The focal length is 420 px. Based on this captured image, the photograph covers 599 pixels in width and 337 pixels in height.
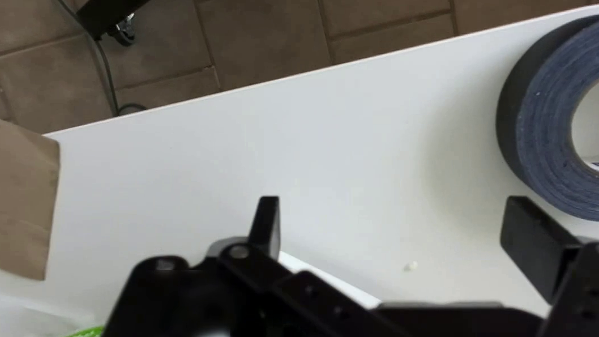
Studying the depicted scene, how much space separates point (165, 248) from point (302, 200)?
15.1 cm

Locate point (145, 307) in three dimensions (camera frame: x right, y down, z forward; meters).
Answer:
(-0.034, 0.031, 0.094)

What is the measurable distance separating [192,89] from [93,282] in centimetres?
77.7

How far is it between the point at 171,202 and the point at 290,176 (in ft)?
0.393

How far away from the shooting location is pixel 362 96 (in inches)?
14.20

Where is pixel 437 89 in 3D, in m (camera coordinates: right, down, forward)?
(0.118, -0.068, 0.353)

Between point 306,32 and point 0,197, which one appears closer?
point 0,197

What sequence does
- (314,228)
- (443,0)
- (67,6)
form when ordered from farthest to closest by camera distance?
(67,6) > (443,0) > (314,228)

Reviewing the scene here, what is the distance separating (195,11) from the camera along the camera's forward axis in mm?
1078

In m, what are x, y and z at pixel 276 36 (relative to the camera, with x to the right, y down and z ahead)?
(-0.059, -0.342, 1.077)

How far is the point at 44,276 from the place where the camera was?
1.484 feet

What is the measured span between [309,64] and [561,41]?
83.4 cm

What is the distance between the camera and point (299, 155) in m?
0.382

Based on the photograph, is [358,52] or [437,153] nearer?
[437,153]

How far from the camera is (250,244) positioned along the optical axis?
120 mm

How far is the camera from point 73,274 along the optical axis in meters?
0.448

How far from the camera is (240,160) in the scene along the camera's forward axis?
38.9 cm

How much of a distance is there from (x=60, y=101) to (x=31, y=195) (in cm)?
90.6

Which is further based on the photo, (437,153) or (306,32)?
(306,32)

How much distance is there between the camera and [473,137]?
361 mm

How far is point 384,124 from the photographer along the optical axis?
0.366 meters

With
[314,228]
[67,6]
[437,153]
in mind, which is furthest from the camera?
[67,6]

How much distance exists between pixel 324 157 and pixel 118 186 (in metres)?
0.203
